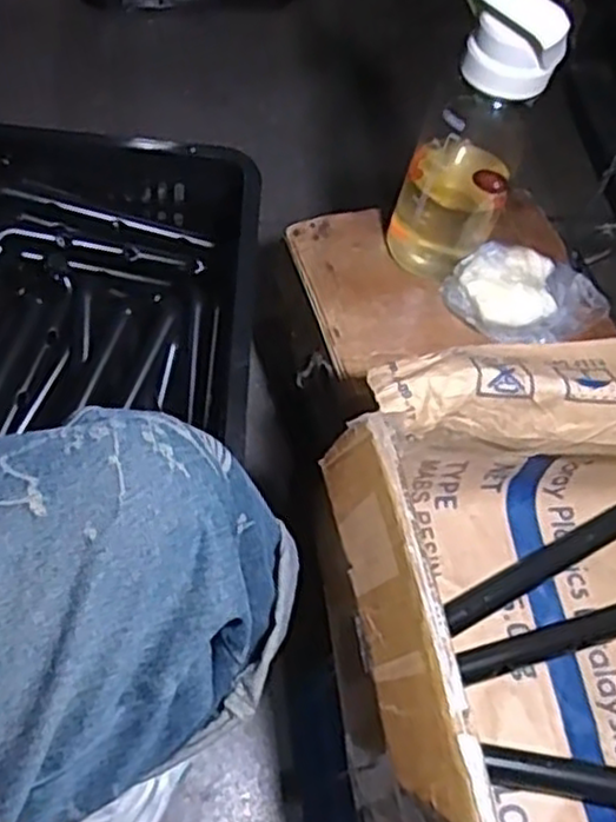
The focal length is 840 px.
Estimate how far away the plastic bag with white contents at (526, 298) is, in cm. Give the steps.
Opposite edges: (453, 270), (588, 328)
Physical span ≈ 13.3 cm
Apparent span = √((588 - 453)² + (328 - 270)²) = 147 px
Depth = focal length · physical span / apparent span = 840 · 13.3 / 147 = 76.0 cm
